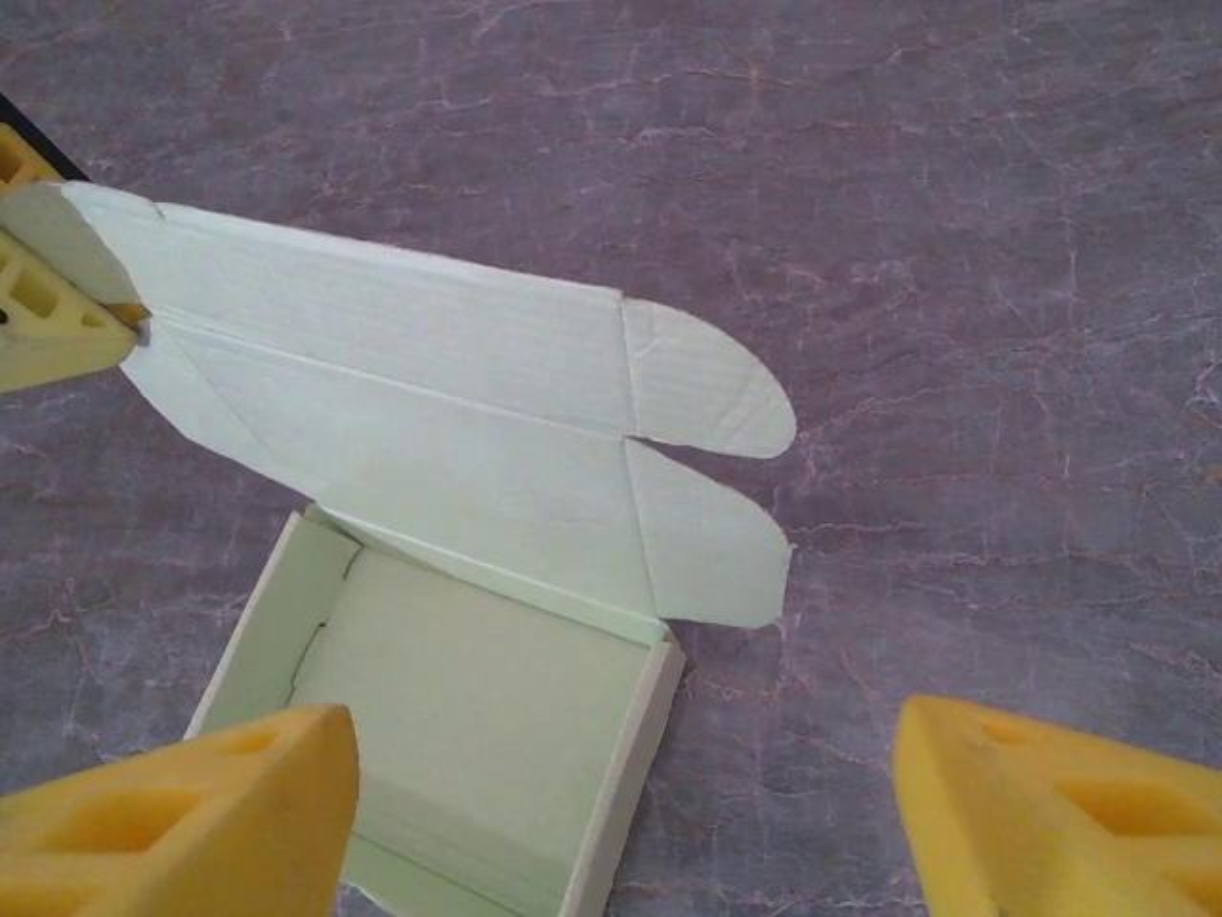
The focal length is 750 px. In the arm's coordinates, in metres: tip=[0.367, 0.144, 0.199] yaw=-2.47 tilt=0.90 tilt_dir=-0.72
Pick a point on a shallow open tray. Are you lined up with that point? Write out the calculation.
Shallow open tray: at (480, 734)
Going straight down, the gripper lands at: (733, 771)
Offset right in the image ~ -0.092 m
Offset up in the image ~ 0.012 m
Image right, in the arm's axes = (cos(yaw), sin(yaw)) = (cos(-2.47), sin(-2.47)) = (-0.783, -0.622)
Image up, in the arm's axes = (-sin(yaw), cos(yaw)) = (0.622, -0.783)
Move = offset right * image right + offset up * image up = -0.092 * (-0.783, -0.622) + 0.012 * (0.622, -0.783) = (0.080, 0.048) m
New position = tip + move = (0.367, 0.144) + (0.080, 0.048) = (0.447, 0.192) m
Distance to move = sqrt(0.080**2 + 0.048**2) = 0.093 m
Lined up (within 0.02 m)? 0.093 >= 0.02, so no
